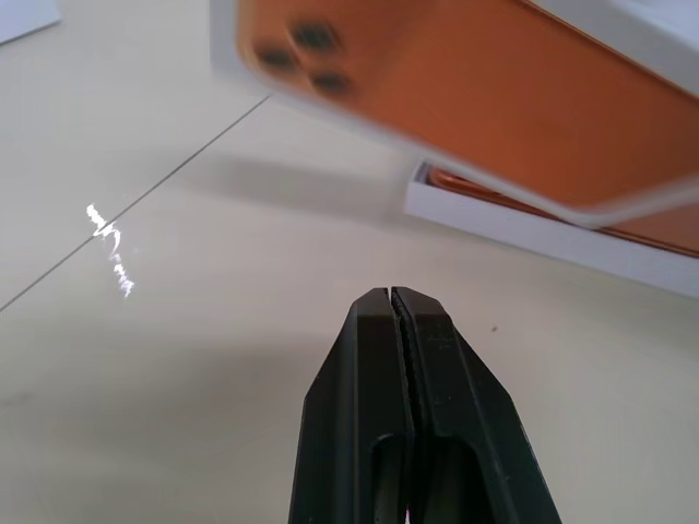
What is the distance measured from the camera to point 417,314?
0.254 ft

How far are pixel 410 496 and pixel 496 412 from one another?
18mm

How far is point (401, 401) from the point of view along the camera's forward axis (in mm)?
62

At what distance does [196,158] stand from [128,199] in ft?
0.122

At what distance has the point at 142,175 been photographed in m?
0.184

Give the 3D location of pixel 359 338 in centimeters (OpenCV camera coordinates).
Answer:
(0.2, 1.2, 7.1)

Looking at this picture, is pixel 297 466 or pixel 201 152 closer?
pixel 297 466

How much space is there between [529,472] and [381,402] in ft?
0.070

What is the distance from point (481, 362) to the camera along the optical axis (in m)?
0.070

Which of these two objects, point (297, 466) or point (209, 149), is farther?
point (209, 149)

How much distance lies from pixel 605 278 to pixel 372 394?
0.136 meters

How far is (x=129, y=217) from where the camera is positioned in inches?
6.71

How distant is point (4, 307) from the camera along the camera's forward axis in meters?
0.140

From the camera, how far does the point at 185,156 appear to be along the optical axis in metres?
0.192

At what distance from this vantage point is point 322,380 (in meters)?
0.068

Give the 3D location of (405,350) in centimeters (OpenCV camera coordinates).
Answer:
(0.9, 1.4, 7.2)
